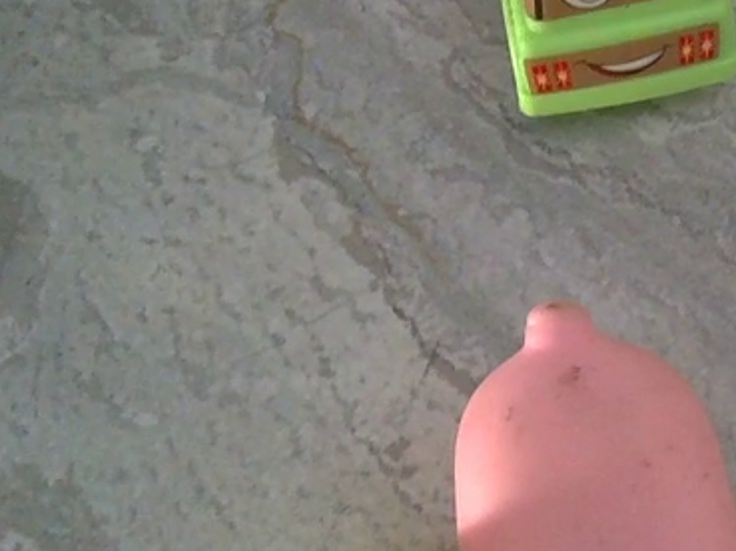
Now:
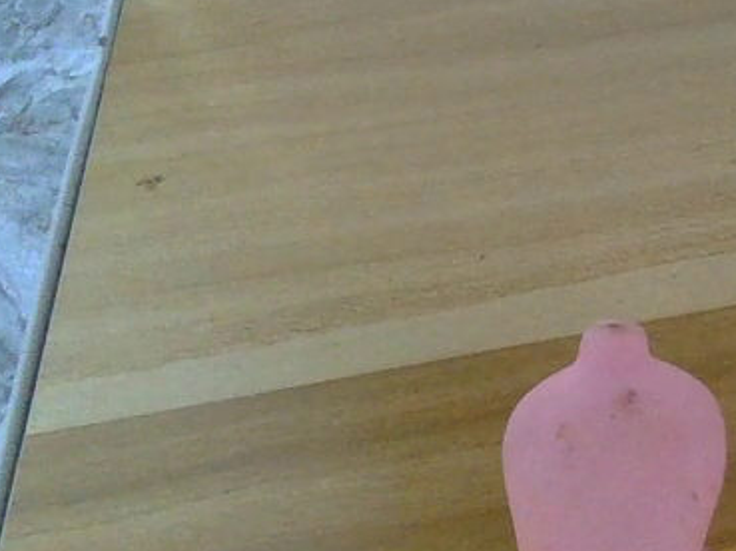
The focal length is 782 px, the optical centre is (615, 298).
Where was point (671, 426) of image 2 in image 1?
moved
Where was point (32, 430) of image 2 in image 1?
out of view
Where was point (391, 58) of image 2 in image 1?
out of view
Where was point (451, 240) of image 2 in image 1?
out of view
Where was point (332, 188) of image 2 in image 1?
out of view
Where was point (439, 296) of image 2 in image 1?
out of view
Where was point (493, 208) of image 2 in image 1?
out of view
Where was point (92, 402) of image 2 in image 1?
out of view
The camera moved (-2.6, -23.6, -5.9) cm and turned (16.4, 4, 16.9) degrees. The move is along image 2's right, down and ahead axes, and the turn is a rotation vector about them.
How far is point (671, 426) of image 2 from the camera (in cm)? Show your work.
In image 1: it moved, so can't triangulate
Depth by eye: about 8.0 cm
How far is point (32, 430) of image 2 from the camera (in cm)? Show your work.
In image 1: out of view, so can't triangulate
Depth by eye: about 12.2 cm
